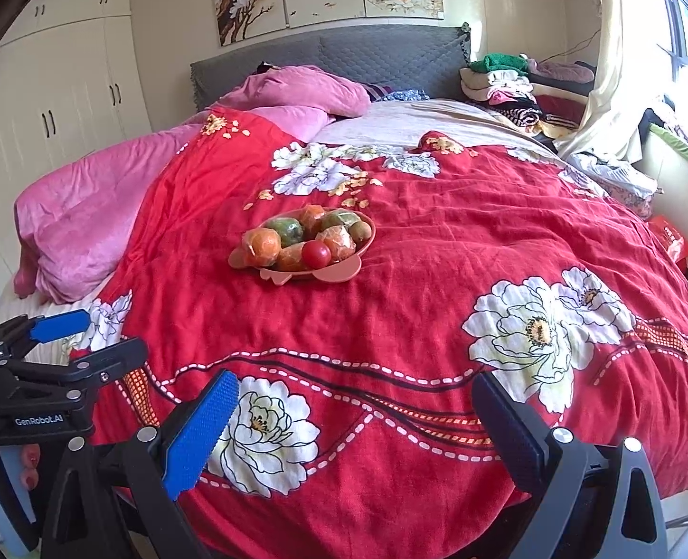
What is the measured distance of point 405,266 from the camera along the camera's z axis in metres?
0.269

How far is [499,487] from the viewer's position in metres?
0.128

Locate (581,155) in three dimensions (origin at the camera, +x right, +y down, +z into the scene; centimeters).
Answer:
(127.2, -69.6, 107.3)

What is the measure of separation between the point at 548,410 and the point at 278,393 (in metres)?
0.193

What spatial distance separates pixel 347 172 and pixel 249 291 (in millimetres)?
310

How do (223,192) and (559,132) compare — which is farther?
(559,132)

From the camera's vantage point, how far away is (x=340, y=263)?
28.1cm

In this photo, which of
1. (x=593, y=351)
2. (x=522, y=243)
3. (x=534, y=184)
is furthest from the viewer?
(x=534, y=184)

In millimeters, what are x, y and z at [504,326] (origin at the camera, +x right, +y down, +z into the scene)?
(125, 36, 199)

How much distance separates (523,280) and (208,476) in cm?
30.5

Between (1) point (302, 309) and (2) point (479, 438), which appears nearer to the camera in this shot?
(2) point (479, 438)

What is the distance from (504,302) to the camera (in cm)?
21.9

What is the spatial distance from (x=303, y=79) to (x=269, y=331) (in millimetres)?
1011

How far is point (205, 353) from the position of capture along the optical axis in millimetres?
238

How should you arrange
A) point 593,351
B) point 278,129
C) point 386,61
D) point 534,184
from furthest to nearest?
point 386,61, point 278,129, point 534,184, point 593,351

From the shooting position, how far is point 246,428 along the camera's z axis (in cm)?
18.1

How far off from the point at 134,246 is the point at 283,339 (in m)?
0.359

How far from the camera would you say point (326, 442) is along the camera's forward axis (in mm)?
170

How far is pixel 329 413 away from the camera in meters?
0.187

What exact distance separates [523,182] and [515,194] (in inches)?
4.53

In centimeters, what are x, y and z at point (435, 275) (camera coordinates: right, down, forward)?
(8.2, -0.4, 25.4)

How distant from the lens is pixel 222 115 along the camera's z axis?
1.796 ft

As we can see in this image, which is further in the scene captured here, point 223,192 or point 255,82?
point 255,82
